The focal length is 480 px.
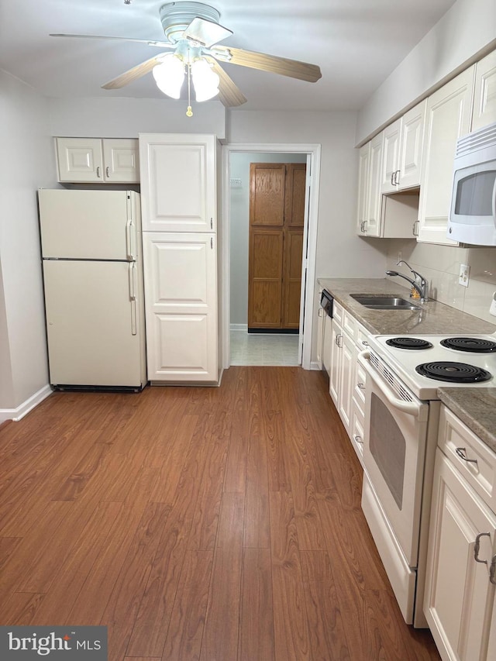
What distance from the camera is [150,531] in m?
2.23

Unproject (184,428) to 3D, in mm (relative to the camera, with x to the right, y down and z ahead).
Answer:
(-445, 680, 3367)

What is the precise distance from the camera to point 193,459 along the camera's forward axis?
2.93 meters

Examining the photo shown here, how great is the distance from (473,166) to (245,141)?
2.81 metres

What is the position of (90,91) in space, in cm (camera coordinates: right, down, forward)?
(-120, -182, 368)

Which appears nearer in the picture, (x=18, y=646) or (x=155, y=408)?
(x=18, y=646)

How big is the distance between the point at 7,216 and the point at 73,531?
2.17 metres

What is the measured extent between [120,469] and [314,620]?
57.3 inches

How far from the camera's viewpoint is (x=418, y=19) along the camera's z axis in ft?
7.58

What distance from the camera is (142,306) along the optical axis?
13.1 feet

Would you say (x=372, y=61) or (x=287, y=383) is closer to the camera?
(x=372, y=61)

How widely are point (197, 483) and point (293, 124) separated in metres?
3.17

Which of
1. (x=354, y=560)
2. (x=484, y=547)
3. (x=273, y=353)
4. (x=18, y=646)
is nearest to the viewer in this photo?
(x=484, y=547)

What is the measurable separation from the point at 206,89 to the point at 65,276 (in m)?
2.14

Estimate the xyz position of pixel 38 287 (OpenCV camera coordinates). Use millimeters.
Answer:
(-1645, -335, 3795)

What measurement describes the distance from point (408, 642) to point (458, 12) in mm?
2513

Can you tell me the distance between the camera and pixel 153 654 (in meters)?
1.59

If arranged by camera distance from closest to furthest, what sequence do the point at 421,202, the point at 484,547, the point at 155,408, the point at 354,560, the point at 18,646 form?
the point at 484,547
the point at 18,646
the point at 354,560
the point at 421,202
the point at 155,408

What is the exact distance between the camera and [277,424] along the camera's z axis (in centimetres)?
345

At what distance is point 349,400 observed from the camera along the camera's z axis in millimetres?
2977

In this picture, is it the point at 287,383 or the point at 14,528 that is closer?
the point at 14,528

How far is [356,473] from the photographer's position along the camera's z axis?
2.77m

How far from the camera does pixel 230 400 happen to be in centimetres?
390
